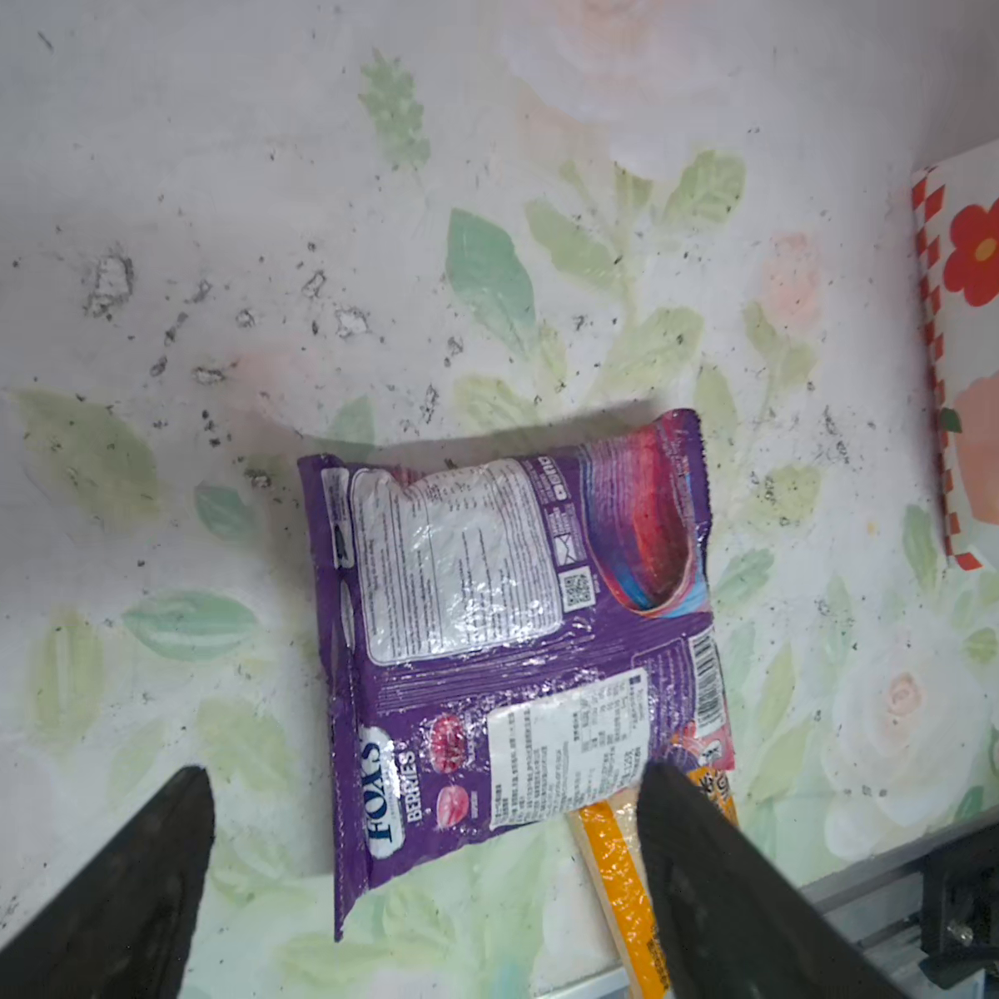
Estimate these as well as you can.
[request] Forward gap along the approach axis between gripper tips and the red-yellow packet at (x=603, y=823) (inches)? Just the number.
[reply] 3
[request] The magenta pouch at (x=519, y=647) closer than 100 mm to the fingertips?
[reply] Yep
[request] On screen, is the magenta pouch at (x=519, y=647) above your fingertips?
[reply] Yep
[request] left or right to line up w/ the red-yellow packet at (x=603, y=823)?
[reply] right
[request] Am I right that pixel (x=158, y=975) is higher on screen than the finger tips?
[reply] Nope
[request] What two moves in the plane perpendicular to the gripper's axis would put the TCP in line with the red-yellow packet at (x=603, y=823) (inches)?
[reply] 3 right and 5 down
